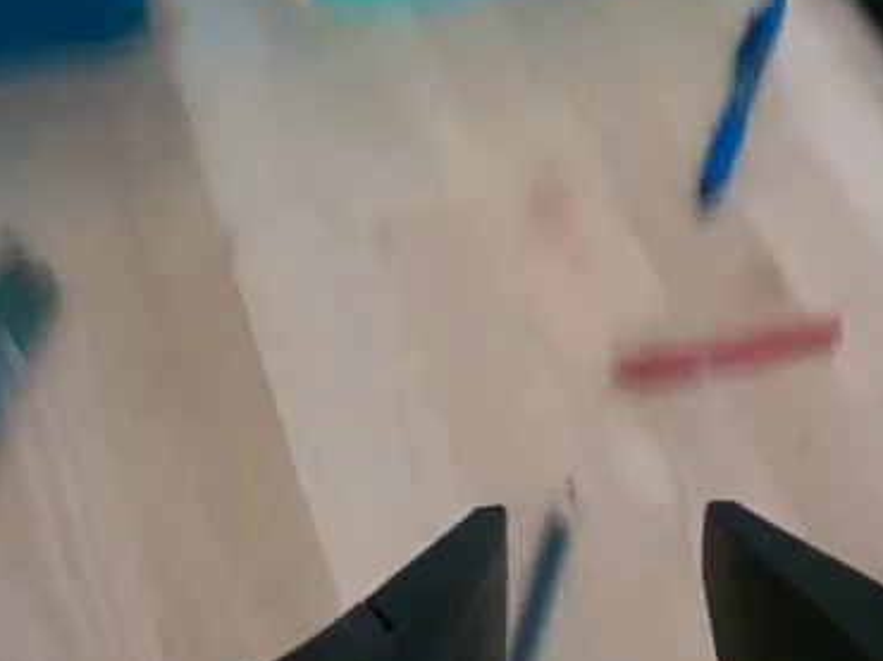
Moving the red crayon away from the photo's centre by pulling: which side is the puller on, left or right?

right

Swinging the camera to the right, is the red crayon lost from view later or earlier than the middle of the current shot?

later

